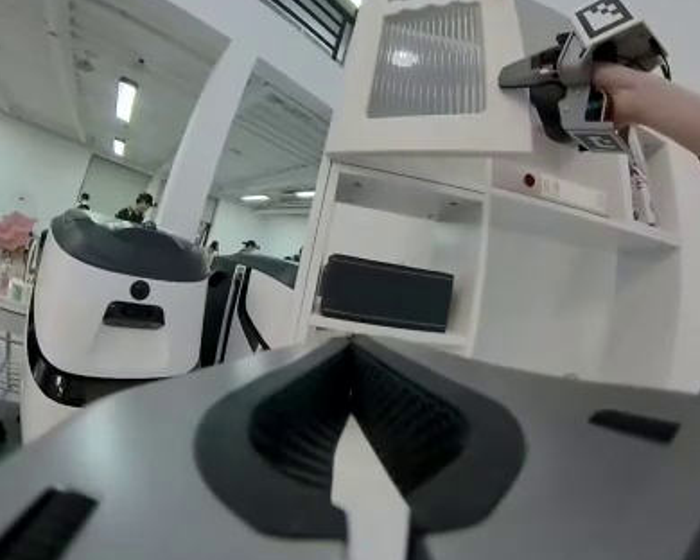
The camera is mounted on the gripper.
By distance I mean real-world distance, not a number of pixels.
- the point at (106,90) to the point at (248,76) dist: 267 cm
- the point at (309,298) to the door seen at (426,45) dist: 45 cm
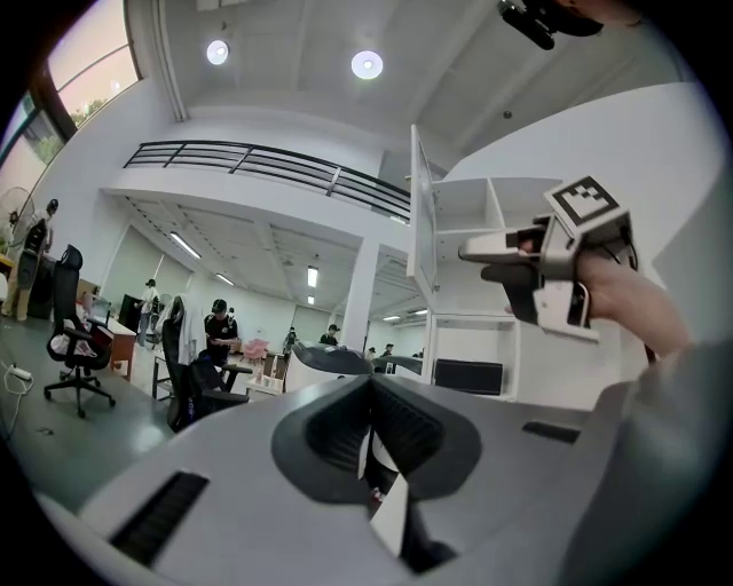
- the point at (483,388) to the point at (491,238) dist: 47 cm
- the point at (343,278) to the point at (222,287) dist: 472 cm
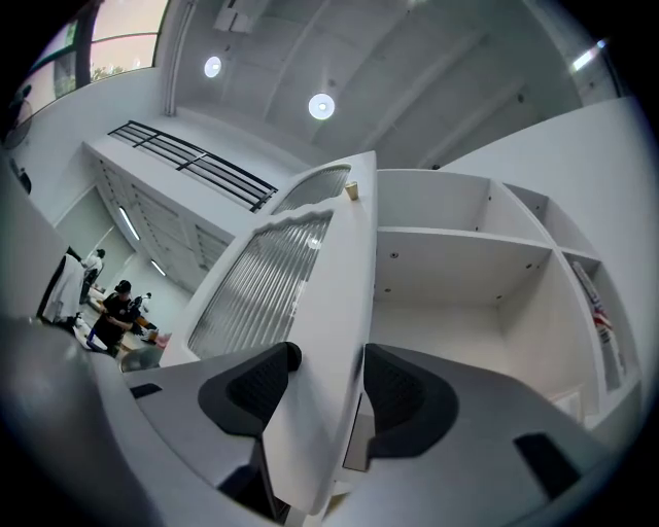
- the point at (436,174) to the shelves seen at (463,236) dist: 32 cm
- the point at (210,210) to the point at (440,326) dist: 227 cm
